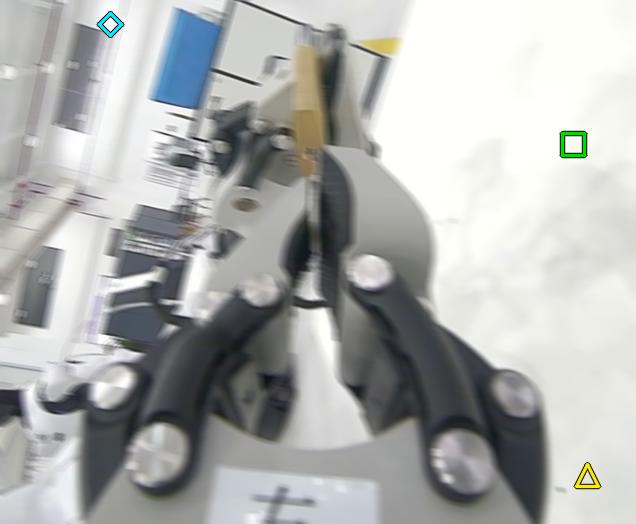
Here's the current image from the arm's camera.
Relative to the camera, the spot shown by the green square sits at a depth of 10.6 inches.
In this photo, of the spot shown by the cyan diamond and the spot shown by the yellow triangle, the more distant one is the spot shown by the cyan diamond.
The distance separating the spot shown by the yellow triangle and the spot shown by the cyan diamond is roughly 268.3 inches.
